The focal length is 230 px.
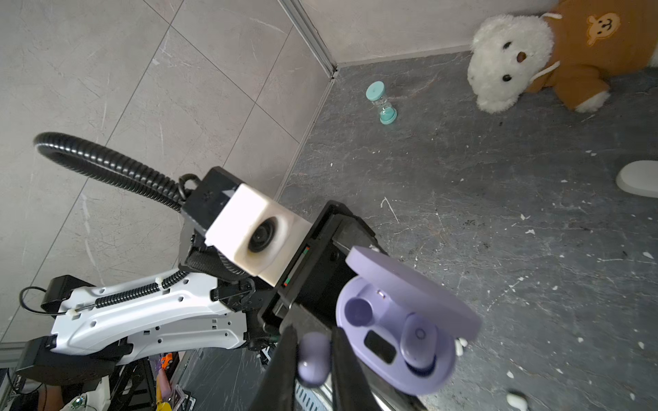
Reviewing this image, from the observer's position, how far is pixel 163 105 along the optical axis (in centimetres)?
55.9

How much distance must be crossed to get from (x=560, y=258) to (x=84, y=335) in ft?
2.14

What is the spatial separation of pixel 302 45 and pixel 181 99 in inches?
17.07

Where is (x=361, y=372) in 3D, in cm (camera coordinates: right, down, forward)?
(1.4, 4.6, 6.8)

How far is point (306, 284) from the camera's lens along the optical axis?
153mm

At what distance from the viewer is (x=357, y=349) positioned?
0.383 ft

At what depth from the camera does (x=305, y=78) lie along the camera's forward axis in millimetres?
810

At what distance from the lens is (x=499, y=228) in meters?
0.39

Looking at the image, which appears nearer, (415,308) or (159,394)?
(415,308)

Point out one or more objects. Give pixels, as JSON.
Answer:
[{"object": "white case", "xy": [639, 178]}]

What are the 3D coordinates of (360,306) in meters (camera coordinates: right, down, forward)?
(0.025, 0.052, 0.128)

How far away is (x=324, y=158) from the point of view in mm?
703

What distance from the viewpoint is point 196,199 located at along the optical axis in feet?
0.38

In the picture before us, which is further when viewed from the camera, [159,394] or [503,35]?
[159,394]

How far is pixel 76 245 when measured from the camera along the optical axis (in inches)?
20.39

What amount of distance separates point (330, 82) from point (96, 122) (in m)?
0.68

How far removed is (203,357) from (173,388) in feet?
0.51

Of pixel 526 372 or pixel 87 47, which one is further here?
pixel 87 47
